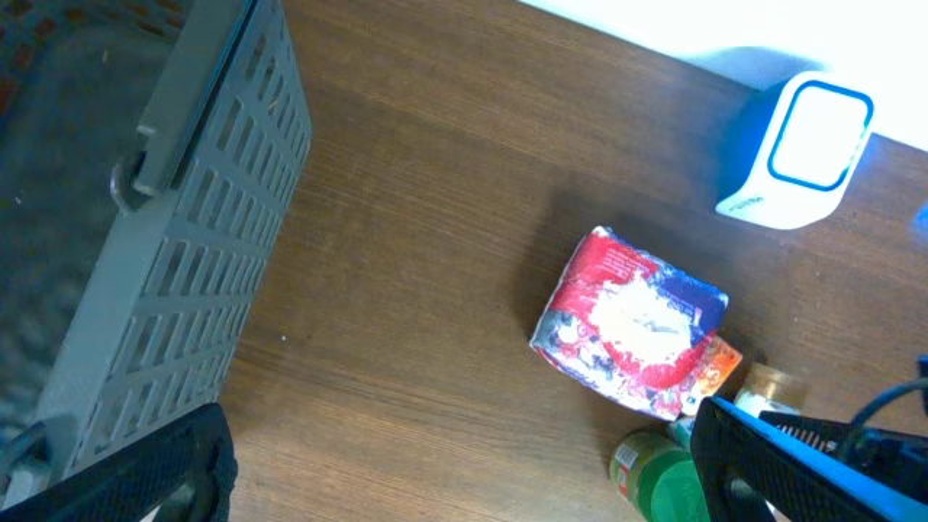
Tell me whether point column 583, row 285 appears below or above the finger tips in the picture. above
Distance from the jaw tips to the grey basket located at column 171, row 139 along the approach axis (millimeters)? around 109 mm
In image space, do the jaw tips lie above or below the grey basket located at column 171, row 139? below
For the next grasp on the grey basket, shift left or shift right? left
